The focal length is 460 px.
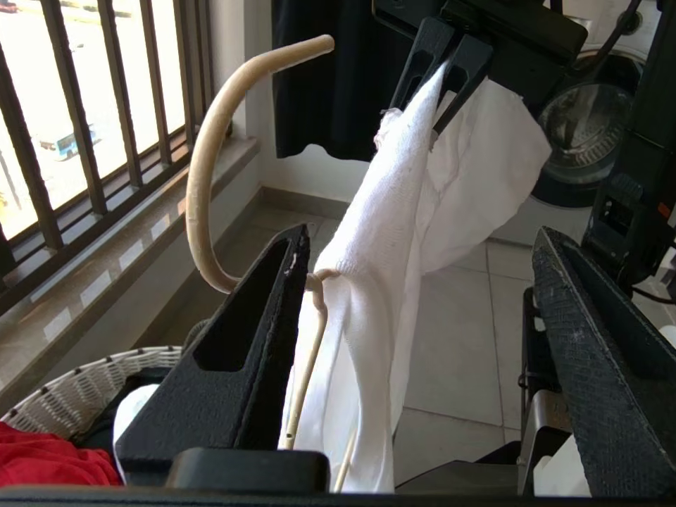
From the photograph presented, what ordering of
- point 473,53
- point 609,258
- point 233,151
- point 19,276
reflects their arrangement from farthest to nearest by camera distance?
point 233,151
point 19,276
point 609,258
point 473,53

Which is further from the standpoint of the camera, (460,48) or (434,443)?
(434,443)

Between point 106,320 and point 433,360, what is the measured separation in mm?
754

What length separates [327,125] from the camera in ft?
2.692

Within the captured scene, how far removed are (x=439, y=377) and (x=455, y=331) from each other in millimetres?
183

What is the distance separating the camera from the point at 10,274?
0.817m

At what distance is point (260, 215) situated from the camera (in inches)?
63.67

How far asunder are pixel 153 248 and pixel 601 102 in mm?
1376

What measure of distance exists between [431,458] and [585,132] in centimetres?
118.3

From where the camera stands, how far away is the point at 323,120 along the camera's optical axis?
81.0cm

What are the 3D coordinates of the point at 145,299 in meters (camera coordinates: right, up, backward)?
(-0.423, -0.102, -1.054)

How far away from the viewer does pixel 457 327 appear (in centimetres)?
128.1

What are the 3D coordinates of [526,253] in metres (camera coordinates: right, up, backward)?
(0.691, 0.002, -1.621)

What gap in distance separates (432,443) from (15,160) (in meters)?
0.944

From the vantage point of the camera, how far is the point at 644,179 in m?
0.446

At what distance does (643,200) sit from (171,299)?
103.6cm

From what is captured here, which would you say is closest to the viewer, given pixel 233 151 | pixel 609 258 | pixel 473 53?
pixel 473 53

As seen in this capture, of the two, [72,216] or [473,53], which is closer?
[473,53]

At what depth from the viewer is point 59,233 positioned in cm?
86.9

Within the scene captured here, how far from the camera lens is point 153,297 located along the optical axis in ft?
3.566

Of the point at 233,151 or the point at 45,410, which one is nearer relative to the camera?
the point at 45,410

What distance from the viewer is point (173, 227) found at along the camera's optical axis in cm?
111.3

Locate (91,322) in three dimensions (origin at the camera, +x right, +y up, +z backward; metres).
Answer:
(-0.445, -0.126, -0.871)
